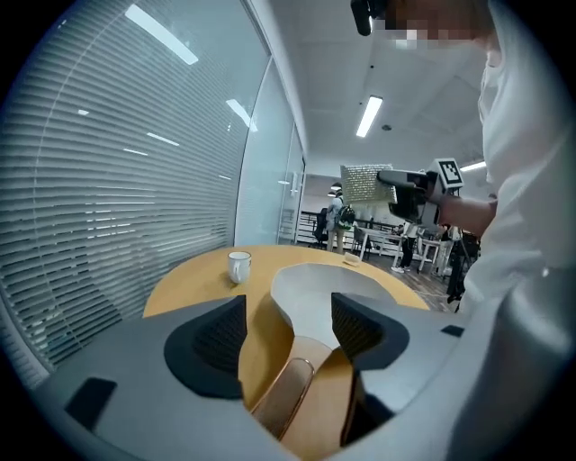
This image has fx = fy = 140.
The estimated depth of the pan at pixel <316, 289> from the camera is 39.0 cm.
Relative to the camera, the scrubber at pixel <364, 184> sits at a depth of 25.5 cm.
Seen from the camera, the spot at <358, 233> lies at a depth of 328.3 cm.
